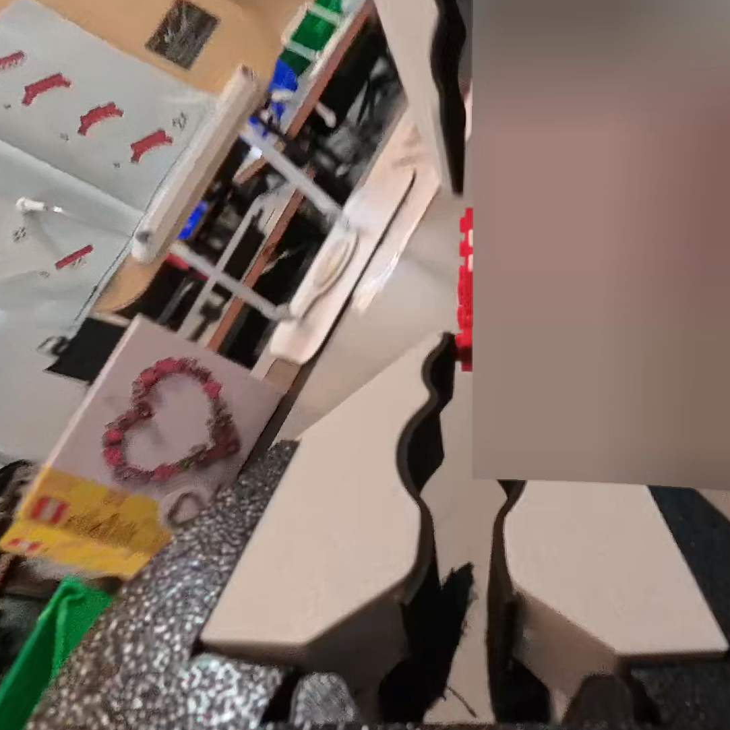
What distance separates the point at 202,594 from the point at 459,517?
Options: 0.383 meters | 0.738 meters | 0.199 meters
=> 0.199 meters
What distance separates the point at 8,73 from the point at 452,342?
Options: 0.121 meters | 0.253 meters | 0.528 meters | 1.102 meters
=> 0.528 meters
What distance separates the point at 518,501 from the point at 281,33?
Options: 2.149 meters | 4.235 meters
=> 2.149 meters
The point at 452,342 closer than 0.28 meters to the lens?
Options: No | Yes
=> Yes
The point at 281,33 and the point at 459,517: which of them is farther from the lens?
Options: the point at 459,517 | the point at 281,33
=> the point at 281,33
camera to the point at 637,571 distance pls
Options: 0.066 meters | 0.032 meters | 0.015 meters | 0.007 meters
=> 0.066 meters
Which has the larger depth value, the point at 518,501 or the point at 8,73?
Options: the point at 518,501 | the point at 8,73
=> the point at 8,73
